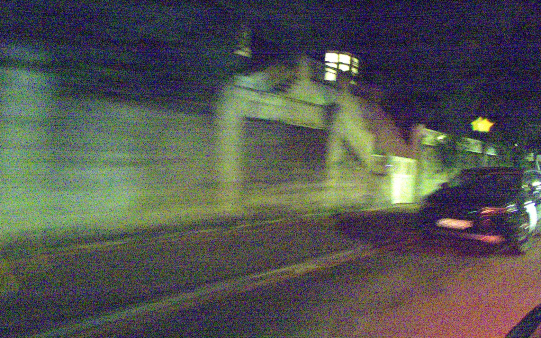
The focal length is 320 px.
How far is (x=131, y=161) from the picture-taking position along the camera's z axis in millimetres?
5530

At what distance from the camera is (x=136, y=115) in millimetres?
5587

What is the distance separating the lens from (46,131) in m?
4.74

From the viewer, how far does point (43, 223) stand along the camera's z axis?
15.4 feet

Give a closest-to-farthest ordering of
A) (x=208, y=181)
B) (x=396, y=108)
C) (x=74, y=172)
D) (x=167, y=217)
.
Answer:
(x=74, y=172), (x=167, y=217), (x=208, y=181), (x=396, y=108)

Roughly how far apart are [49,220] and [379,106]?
12.7m

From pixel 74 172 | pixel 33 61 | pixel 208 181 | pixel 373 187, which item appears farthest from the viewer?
pixel 373 187

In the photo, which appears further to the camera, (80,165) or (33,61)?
(80,165)

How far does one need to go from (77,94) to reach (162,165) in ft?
5.67

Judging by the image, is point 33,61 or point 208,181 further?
point 208,181

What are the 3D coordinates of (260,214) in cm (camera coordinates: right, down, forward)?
(-23, 100, 734)

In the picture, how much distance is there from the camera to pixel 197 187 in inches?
250

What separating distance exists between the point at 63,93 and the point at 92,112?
18.2 inches

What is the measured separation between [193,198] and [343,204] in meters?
4.84

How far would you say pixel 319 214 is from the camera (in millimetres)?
8682

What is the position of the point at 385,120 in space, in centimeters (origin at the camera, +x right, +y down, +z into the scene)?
(495, -203, 1378)

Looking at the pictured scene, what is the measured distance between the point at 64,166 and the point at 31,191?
1.72 ft

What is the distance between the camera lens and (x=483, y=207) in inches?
232

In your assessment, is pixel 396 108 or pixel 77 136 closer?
pixel 77 136

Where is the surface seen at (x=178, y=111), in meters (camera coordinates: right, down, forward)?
(-1.76, -1.07, 6.08)

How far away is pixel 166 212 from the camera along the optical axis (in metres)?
5.90

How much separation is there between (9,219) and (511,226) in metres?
7.92

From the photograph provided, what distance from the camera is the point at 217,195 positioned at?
6.62 m
